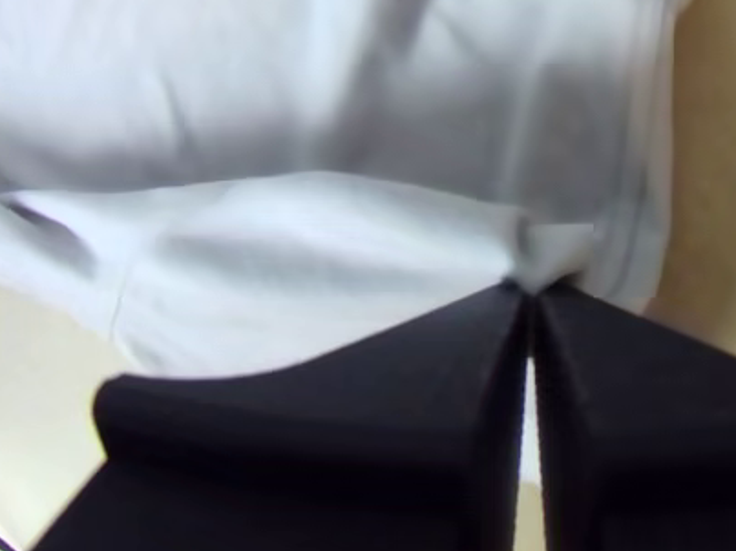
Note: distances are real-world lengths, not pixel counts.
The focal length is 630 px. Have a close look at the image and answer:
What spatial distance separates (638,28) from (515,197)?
5.9 cm

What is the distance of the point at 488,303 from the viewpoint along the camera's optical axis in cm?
9.2

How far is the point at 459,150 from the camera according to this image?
0.589 feet

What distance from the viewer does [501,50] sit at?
168mm

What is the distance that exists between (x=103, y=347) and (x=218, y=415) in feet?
0.879

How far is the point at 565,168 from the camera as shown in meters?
0.166

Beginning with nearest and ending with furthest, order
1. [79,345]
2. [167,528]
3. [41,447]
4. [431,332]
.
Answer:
[167,528] → [431,332] → [79,345] → [41,447]

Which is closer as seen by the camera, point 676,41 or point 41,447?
point 676,41

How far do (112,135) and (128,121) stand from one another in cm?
1.3

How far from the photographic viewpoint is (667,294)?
0.171 metres

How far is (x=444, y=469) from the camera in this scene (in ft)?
0.132

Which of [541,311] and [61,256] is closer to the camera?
[541,311]

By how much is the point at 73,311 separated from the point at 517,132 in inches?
8.80

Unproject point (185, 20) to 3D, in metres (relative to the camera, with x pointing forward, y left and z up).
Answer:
(0.217, 0.073, 0.090)

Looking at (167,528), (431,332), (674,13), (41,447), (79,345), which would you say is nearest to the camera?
(167,528)

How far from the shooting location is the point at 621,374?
58 mm

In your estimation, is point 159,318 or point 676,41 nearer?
point 676,41

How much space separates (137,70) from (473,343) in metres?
0.212

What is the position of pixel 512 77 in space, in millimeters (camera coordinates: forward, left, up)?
(166, -40, 55)

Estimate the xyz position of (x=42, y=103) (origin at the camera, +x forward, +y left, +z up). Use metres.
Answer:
(0.268, 0.162, 0.071)

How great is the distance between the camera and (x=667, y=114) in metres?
0.152

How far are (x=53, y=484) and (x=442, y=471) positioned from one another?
0.415 m

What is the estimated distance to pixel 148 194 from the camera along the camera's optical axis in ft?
0.756
